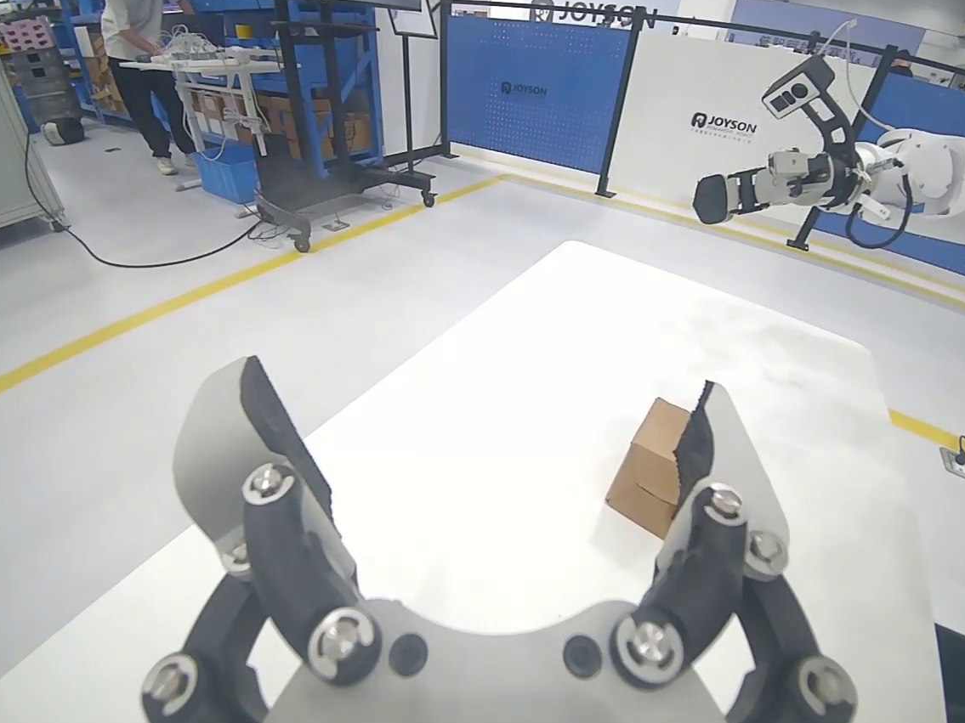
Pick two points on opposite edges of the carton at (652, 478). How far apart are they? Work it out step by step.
Real span ≈ 11.3 cm
Edge pixels: (633, 520), (684, 410)
Apparent span = √((684 - 633)² + (520 - 410)²) = 121 px
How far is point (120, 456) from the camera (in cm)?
104.3
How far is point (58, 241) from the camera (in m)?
1.978
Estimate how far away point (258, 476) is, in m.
0.080
